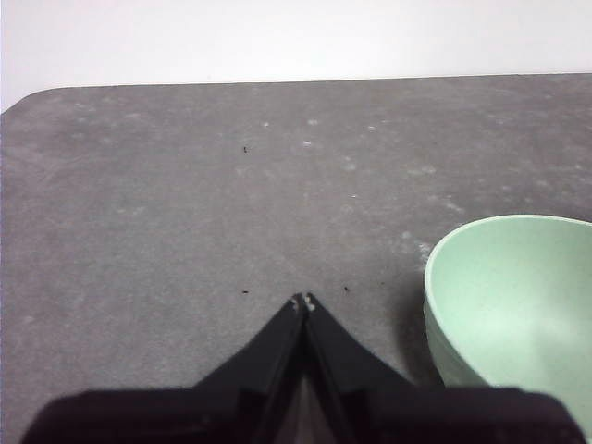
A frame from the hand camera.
**Question:** Give the pixel coordinates of a green bowl. Answer skip if you can't see it.
**Answer:** (512, 304)

**Question:** What's the range from the camera to the point at (303, 277)?
**Answer:** About 321 mm.

**Question:** How far off is the point at (256, 262) from whoever took this picture?
**Answer:** About 336 mm.

